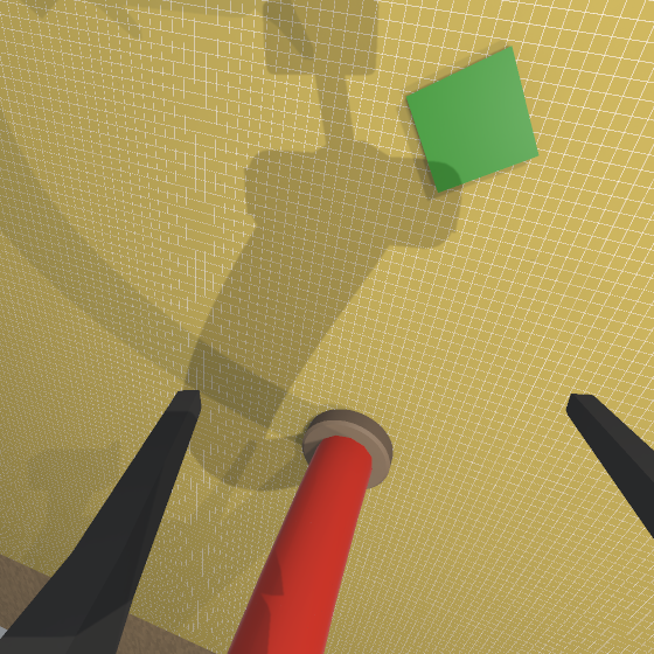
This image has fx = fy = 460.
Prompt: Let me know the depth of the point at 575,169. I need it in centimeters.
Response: approximately 29.0 centimeters

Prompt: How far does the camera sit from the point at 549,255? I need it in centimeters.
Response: approximately 31.9 centimeters

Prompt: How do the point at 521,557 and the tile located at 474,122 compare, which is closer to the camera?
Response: the tile located at 474,122

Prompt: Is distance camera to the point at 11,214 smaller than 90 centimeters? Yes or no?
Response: yes

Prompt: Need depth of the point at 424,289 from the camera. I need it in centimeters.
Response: approximately 35.9 centimeters

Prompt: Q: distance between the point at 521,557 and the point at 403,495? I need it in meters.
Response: approximately 0.133 meters

